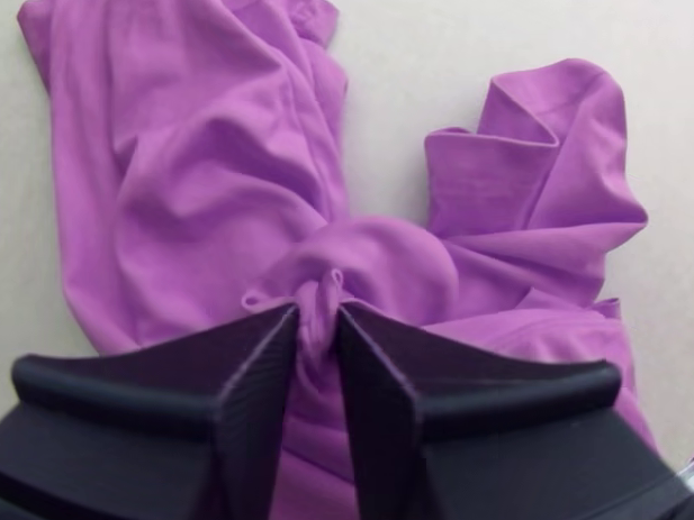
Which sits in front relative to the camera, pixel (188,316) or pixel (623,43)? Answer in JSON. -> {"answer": "pixel (188,316)"}
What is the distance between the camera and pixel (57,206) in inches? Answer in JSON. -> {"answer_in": 5.3}
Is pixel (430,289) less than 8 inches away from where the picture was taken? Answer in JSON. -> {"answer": true}
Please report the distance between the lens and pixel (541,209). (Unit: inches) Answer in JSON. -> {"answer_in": 5.4}
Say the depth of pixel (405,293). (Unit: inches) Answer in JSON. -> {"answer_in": 4.9}
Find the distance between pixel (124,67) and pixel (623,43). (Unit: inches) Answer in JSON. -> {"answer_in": 10.8}
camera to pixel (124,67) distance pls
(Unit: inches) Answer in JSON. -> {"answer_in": 5.3}
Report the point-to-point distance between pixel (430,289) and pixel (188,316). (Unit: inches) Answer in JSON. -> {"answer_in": 3.2}
